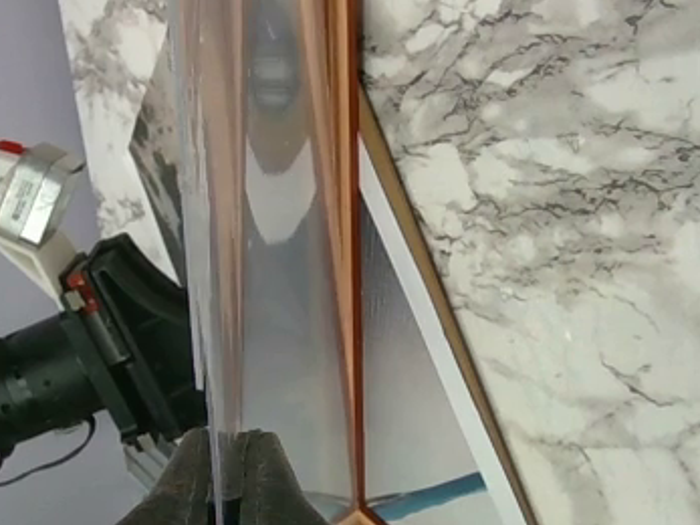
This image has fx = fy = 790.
Prompt: Which is at less depth: point x=676, y=439 or point x=7, y=352?
(A) point x=676, y=439 (B) point x=7, y=352
Response: (A)

Prompt: Could you figure out which of point x=79, y=404 and point x=662, y=160 is farther away?
(A) point x=662, y=160 (B) point x=79, y=404
Response: (B)

Prompt: Which is at less depth: point x=460, y=275 or point x=670, y=334?
(A) point x=670, y=334 (B) point x=460, y=275
Response: (A)

Prompt: Point x=533, y=297 is how far from the camera?
(A) 12 inches (B) 21 inches
Response: (A)

Prompt: distance point x=7, y=352 and point x=670, y=334
(A) 12 inches (B) 24 inches (C) 6 inches
Response: (A)

